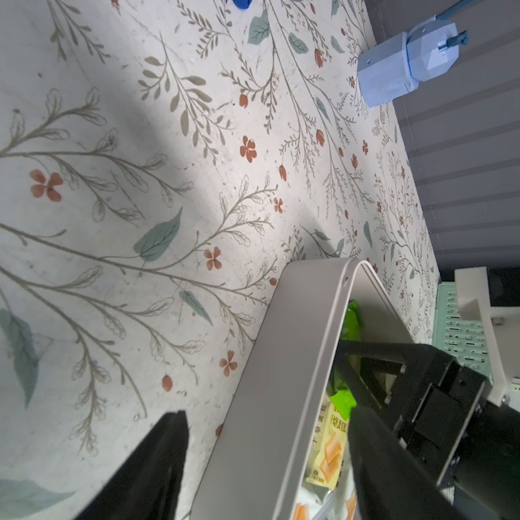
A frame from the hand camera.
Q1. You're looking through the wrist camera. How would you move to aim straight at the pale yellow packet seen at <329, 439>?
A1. right 5.3 cm; down 13.5 cm

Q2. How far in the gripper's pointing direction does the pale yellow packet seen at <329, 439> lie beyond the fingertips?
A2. 8.4 cm

